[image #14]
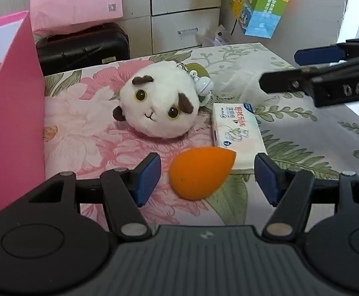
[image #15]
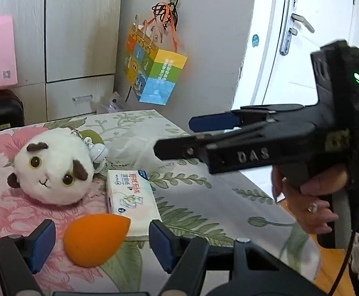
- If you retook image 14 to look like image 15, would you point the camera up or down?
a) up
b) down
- a
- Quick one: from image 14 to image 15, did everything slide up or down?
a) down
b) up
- a
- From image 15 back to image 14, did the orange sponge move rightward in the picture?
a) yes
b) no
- a
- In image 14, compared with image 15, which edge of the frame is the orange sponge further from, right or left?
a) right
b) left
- b
